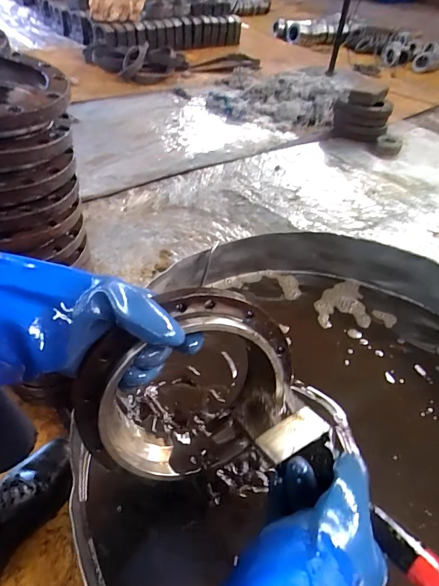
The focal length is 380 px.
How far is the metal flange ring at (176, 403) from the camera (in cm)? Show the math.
Endpoints: (73, 383), (289, 383)
Physical size: about 19.4 cm
Apparent size = 289 - 73 = 216 px
Distance from the camera = focal length * physical size / apparent size = 380 * 19.4 / 216 = 34.1 cm
